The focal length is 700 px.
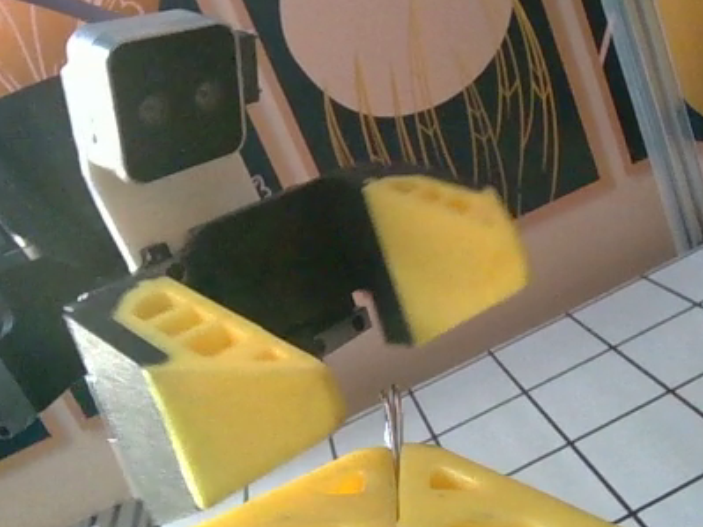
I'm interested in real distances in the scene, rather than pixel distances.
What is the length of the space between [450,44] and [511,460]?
0.441m

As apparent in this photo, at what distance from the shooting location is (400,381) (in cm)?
82.6

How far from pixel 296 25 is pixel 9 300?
0.525 meters

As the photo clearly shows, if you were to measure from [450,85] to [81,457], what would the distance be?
592 millimetres

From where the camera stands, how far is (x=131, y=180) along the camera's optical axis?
0.204 meters

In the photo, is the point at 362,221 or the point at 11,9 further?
the point at 11,9

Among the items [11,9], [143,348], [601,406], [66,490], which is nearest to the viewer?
[143,348]

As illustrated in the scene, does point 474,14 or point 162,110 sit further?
point 474,14

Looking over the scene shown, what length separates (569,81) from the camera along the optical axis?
787 mm

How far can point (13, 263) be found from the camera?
0.924 ft

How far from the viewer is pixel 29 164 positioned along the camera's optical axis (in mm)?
253

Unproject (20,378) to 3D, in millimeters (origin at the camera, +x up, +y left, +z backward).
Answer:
(-46, 132, -286)

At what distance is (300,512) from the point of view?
7.4 centimetres

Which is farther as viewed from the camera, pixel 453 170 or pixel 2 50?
pixel 453 170

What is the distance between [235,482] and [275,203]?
3.99 inches

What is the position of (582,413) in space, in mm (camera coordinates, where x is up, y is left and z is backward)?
(-135, -209, -626)

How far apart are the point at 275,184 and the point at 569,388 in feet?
1.226

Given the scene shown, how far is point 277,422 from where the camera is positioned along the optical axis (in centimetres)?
14.5

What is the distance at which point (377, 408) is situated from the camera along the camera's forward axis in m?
0.786

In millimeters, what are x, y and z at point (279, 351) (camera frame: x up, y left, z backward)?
(-19, 15, -150)

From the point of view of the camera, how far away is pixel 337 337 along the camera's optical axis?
0.249 meters

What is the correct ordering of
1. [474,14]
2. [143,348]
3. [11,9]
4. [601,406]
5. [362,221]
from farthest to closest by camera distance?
[474,14], [11,9], [601,406], [362,221], [143,348]

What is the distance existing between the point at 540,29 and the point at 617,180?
207 millimetres
